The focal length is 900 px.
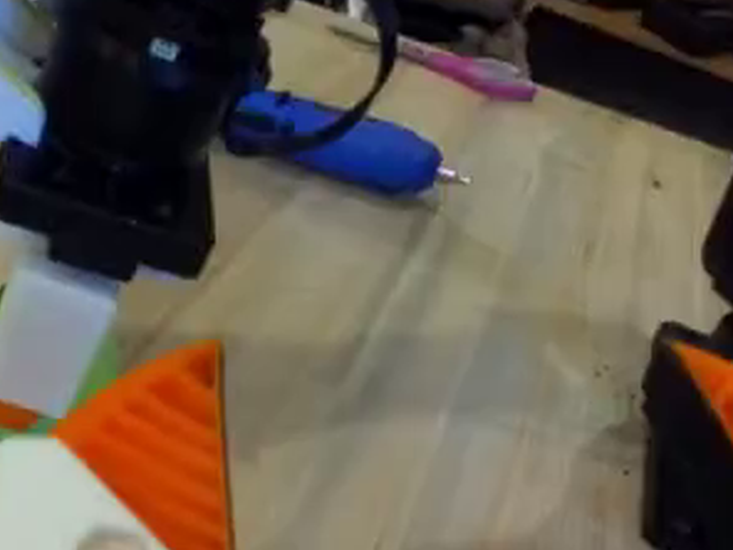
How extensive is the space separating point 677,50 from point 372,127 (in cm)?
155.4

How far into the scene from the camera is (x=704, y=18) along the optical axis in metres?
2.008

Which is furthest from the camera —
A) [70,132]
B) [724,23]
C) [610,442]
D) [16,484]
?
[724,23]

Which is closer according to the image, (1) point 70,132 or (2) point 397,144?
(1) point 70,132

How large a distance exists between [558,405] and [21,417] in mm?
300

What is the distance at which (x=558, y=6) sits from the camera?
204.2 centimetres

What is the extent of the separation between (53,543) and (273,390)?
0.335 meters

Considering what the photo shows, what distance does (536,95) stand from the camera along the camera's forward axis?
2.956 ft

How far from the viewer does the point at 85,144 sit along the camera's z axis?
0.259 m

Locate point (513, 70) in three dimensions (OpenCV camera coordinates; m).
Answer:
(0.137, -0.194, 0.914)

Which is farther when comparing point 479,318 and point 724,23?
point 724,23

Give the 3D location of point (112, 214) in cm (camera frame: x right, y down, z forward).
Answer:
(-7.3, -1.8, 25.2)

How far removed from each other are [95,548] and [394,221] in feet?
1.714

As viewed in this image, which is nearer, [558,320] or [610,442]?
[610,442]

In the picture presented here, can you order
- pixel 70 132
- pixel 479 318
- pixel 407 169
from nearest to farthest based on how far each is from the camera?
pixel 70 132
pixel 479 318
pixel 407 169

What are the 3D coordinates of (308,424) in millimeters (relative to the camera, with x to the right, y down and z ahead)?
(-28, 71, 422)

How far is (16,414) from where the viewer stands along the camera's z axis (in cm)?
29.0

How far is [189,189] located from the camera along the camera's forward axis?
10.81 inches

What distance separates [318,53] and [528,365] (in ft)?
1.461

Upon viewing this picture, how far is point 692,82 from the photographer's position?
79.59 inches

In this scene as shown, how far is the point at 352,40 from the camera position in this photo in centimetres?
91.2

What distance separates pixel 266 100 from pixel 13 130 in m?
0.388

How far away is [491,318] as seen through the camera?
553 mm
